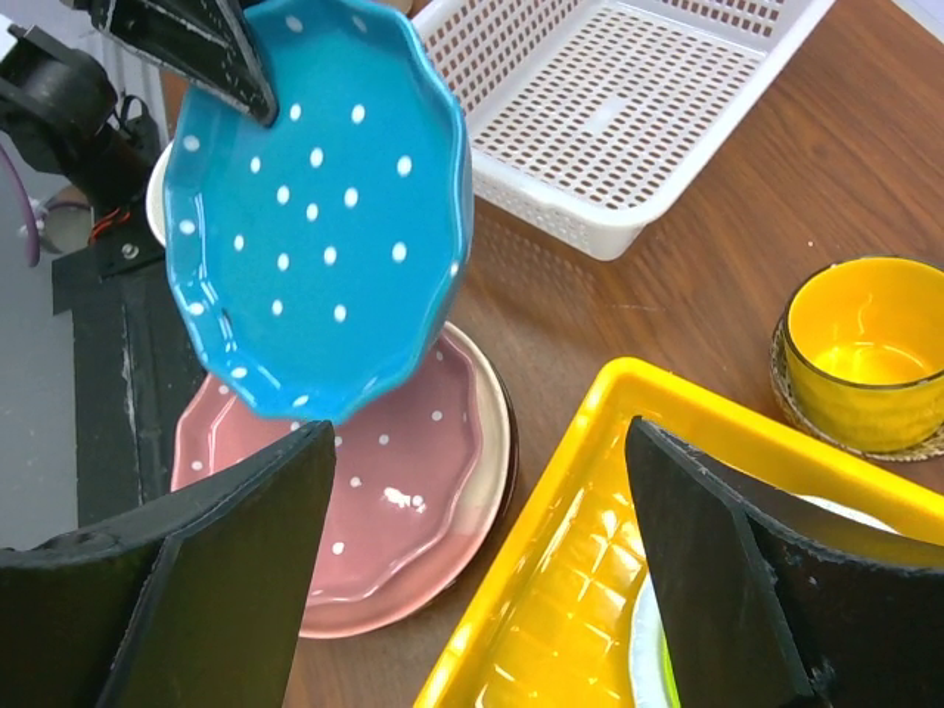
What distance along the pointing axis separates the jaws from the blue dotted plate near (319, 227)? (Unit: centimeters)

14.5 centimeters

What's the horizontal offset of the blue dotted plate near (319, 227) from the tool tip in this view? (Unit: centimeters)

7.8 centimeters to the left

